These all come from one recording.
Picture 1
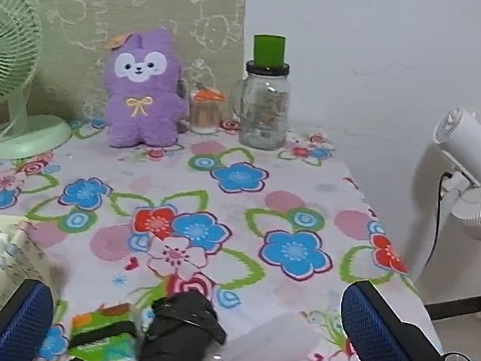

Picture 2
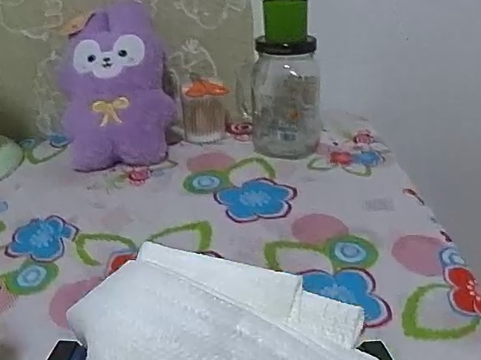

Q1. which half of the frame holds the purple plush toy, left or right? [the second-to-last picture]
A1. left

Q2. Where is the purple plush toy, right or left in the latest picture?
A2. left

